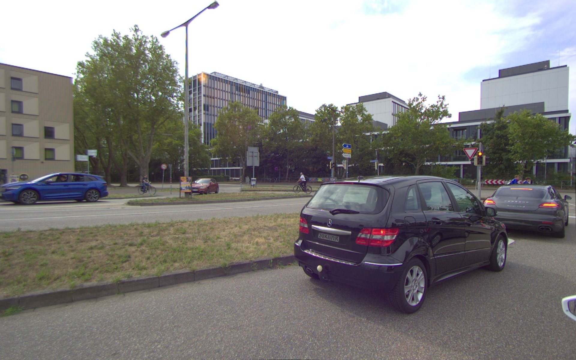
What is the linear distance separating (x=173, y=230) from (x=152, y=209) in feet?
18.5

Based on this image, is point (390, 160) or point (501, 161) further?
point (390, 160)

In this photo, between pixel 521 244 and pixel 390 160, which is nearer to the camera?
pixel 521 244

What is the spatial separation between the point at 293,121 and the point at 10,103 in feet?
128

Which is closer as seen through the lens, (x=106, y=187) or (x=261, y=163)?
(x=106, y=187)

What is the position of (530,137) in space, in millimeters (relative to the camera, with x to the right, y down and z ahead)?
(28792, -5141, 35361)

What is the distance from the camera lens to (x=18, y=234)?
530cm

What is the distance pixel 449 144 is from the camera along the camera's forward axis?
3889cm

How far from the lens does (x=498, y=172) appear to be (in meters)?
38.6

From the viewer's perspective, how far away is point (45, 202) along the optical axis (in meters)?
14.8

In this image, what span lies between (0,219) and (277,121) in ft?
156

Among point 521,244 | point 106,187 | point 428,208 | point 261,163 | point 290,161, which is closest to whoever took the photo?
point 428,208

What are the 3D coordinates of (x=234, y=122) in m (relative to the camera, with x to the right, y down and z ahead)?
(-11.80, -12.14, 62.86)

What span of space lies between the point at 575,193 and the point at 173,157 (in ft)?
257

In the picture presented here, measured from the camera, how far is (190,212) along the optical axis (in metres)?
10.4

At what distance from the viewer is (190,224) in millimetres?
6951

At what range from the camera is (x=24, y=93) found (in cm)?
3742

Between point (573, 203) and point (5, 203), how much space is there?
30.1 meters

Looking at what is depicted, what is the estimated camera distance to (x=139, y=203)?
47.0 ft

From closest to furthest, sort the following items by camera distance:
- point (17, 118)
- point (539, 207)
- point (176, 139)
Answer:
point (539, 207)
point (17, 118)
point (176, 139)

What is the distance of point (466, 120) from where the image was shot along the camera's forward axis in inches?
2228

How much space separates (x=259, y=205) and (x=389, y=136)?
35.5m

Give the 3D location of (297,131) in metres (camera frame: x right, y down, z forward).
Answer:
(1.34, -9.11, 55.47)
